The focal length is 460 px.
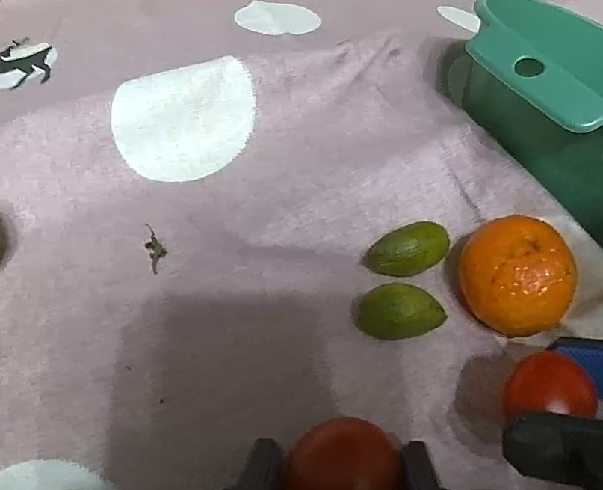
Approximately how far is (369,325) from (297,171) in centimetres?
8.2

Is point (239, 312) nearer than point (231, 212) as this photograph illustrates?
Yes

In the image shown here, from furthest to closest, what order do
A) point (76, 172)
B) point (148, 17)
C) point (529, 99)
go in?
point (148, 17) → point (76, 172) → point (529, 99)

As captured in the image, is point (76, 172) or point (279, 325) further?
point (76, 172)

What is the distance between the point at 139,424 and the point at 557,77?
18.6cm

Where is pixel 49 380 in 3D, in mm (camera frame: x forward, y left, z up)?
(127, 82, -39)

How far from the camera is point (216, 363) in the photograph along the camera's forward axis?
0.14 meters

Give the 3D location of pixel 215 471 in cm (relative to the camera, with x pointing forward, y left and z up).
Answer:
(11.5, 2.5, -6.2)

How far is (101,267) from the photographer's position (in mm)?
159

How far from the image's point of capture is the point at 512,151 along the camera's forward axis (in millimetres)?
186

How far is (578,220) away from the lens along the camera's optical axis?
6.76 inches

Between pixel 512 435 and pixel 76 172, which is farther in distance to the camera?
pixel 76 172

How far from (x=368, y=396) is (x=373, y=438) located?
0.103 ft

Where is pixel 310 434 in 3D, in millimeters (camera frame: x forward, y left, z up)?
(106, -2, -46)

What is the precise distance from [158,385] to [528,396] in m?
0.11

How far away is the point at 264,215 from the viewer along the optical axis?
7.19 inches

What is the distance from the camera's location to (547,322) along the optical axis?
138 mm

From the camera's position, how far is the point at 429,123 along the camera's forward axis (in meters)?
0.20

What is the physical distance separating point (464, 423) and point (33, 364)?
14.3cm

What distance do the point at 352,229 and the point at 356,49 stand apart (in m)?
0.12

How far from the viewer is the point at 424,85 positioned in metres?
0.22

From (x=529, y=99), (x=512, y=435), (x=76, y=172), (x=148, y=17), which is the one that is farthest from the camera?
(x=148, y=17)

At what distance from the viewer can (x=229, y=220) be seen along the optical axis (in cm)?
18.0
